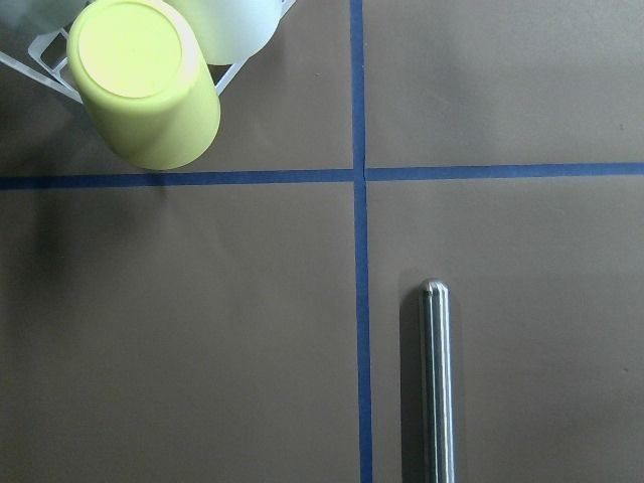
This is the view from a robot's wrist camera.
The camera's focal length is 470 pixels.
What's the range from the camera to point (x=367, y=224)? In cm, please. 36.2 centimeters.
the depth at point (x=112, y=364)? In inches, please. 14.2 inches.
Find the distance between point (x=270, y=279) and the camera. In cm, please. 36.2 centimeters.
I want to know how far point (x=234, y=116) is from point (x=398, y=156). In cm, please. 13.0 centimeters.
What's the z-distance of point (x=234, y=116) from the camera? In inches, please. 14.2 inches.
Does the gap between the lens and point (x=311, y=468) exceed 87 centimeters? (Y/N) N.
